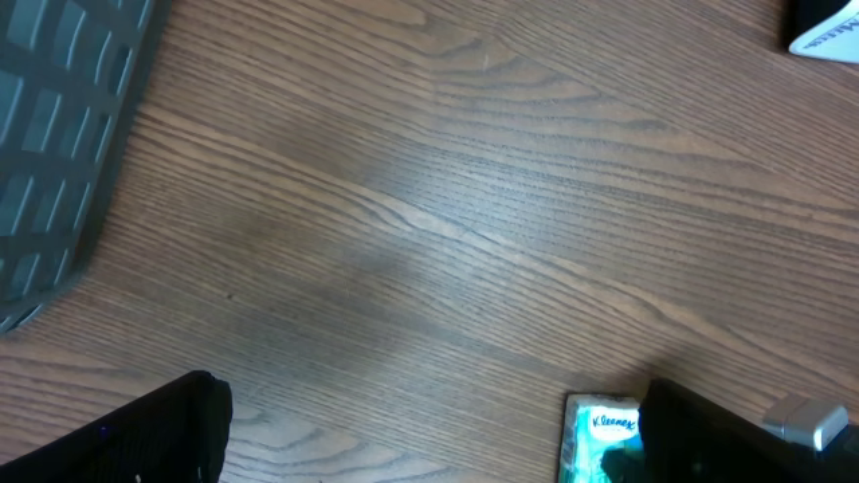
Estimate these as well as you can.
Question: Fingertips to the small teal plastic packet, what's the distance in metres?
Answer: Approximately 0.241 metres

